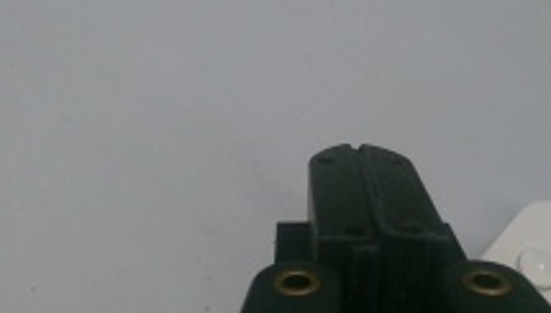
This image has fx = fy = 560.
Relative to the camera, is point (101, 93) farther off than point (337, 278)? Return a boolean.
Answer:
true
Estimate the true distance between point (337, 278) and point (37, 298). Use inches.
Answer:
6.6 in
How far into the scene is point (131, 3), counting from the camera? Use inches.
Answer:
11.5 in
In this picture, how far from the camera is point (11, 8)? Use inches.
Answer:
11.3 in
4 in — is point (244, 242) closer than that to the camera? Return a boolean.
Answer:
false
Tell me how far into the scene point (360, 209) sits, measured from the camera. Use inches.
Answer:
3.3 in
